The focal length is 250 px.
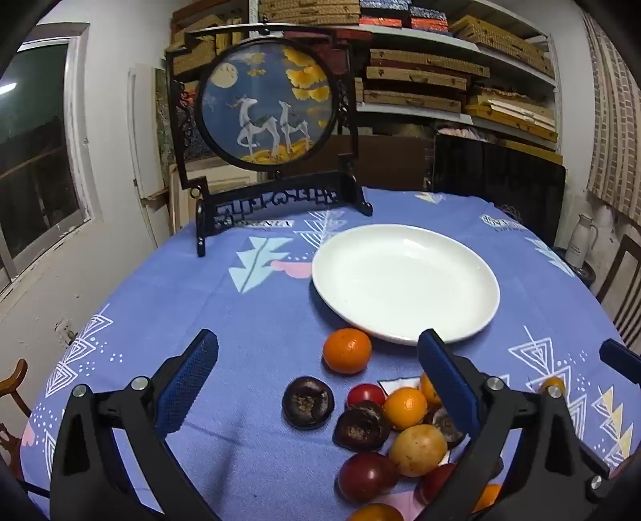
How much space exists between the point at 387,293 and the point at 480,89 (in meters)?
1.514

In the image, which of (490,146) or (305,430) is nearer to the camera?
(305,430)

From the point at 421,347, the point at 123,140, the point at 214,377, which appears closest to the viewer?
the point at 421,347

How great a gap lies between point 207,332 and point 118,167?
54.83 inches

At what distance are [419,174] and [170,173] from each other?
4.746 ft

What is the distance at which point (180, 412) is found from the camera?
0.217 ft

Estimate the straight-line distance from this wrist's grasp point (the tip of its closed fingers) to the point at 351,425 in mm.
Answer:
91

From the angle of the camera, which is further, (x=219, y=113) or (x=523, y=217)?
(x=523, y=217)

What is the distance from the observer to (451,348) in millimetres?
226

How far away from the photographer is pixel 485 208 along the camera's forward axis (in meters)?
0.575

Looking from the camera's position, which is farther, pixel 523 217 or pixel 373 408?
pixel 523 217

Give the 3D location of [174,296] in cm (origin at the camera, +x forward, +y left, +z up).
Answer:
(32.3, 21.3, -5.0)

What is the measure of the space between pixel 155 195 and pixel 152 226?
18.8 cm

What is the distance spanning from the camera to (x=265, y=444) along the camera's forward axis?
0.515ft

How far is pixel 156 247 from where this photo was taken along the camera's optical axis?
4.278 ft

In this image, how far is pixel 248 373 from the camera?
22.1 centimetres

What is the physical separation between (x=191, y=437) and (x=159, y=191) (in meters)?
1.512

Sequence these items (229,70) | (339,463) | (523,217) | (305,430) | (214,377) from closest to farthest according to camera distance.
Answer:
(339,463) < (305,430) < (214,377) < (229,70) < (523,217)

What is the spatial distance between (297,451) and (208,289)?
26.0 centimetres

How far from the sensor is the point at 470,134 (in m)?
1.005

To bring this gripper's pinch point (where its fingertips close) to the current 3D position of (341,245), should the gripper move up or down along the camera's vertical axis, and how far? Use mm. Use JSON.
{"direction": "up", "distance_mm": 62}

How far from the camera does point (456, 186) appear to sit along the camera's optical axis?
1067 mm

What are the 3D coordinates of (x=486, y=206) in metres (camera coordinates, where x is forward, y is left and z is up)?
(0.588, -0.498, 0.167)

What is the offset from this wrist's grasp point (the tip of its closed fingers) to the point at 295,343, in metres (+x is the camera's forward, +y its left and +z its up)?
(0.122, 0.023, -0.051)

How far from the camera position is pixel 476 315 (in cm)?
24.7

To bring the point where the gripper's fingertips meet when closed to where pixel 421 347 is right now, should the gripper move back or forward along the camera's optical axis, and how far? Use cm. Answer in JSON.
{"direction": "back", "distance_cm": 2.7}

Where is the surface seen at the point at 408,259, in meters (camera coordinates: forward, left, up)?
(0.371, -0.145, 0.007)
